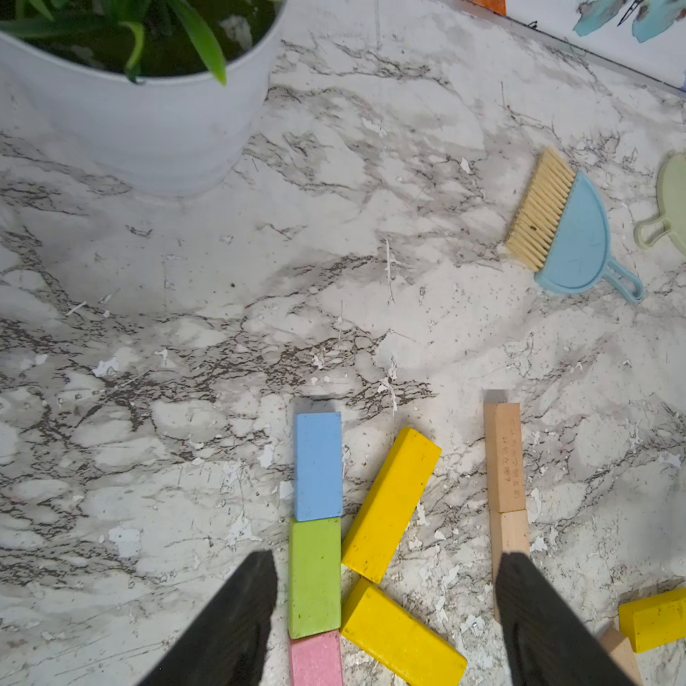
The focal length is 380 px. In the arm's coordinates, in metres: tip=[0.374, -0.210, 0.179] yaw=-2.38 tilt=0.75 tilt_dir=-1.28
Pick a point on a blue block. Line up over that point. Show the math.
Blue block: pixel (318, 430)
Where the gripper would land: (282, 483)
Offset right in the picture ≈ 0.018 m
Offset up in the picture ≈ 0.032 m
Picture right, in the arm's axes = (cos(yaw), sin(yaw)) = (cos(-2.38), sin(-2.38)) = (-0.724, -0.690)
Picture up, in the arm's axes = (-sin(yaw), cos(yaw)) = (0.690, -0.724)
Move = offset right × picture right + offset up × picture up = 0.018 × (-0.724, -0.690) + 0.032 × (0.690, -0.724) = (0.009, -0.036) m
Goal = tip + move = (0.374, -0.210) + (0.009, -0.036) = (0.383, -0.246) m
Length of the move = √(0.009² + (-0.036)²) = 0.037 m
Already lined up (within 0.02 m)? 0.037 ≥ 0.02, so no
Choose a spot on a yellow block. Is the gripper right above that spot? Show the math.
Yellow block: pixel (383, 518)
Where the gripper would land: (282, 483)
Offset right in the picture ≈ 0.062 m
Offset up in the picture ≈ -0.020 m
Picture right, in the arm's axes = (cos(yaw), sin(yaw)) = (cos(-2.38), sin(-2.38)) = (-0.724, -0.690)
Picture up, in the arm's axes = (-sin(yaw), cos(yaw)) = (0.690, -0.724)
Move = offset right × picture right + offset up × picture up = 0.062 × (-0.724, -0.690) + (-0.020) × (0.690, -0.724) = (-0.059, -0.028) m
Goal = tip + move = (0.374, -0.210) + (-0.059, -0.028) = (0.315, -0.238) m
Length of the move = √((-0.059)² + (-0.028)²) = 0.065 m
Lined up (within 0.02 m)? 0.065 ≥ 0.02, so no
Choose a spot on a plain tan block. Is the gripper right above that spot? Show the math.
Plain tan block: pixel (501, 415)
Where the gripper would land: (282, 483)
Offset right in the picture ≈ 0.157 m
Offset up in the picture ≈ 0.041 m
Picture right, in the arm's axes = (cos(yaw), sin(yaw)) = (cos(-2.38), sin(-2.38)) = (-0.724, -0.690)
Picture up, in the arm's axes = (-sin(yaw), cos(yaw)) = (0.690, -0.724)
Move = offset right × picture right + offset up × picture up = 0.157 × (-0.724, -0.690) + 0.041 × (0.690, -0.724) = (-0.085, -0.138) m
Goal = tip + move = (0.374, -0.210) + (-0.085, -0.138) = (0.289, -0.348) m
Length of the move = √((-0.085)² + (-0.138)²) = 0.162 m
Lined up (within 0.02 m)? 0.162 ≥ 0.02, so no
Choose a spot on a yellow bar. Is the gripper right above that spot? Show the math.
Yellow bar: pixel (665, 618)
Where the gripper would land: (282, 483)
Offset right in the picture ≈ 0.321 m
Offset up in the picture ≈ -0.118 m
Picture right, in the arm's axes = (cos(yaw), sin(yaw)) = (cos(-2.38), sin(-2.38)) = (-0.724, -0.690)
Picture up, in the arm's axes = (-sin(yaw), cos(yaw)) = (0.690, -0.724)
Move = offset right × picture right + offset up × picture up = 0.321 × (-0.724, -0.690) + (-0.118) × (0.690, -0.724) = (-0.314, -0.136) m
Goal = tip + move = (0.374, -0.210) + (-0.314, -0.136) = (0.060, -0.346) m
Length of the move = √((-0.314)² + (-0.136)²) = 0.342 m
Lined up (within 0.02 m)? 0.342 ≥ 0.02, so no
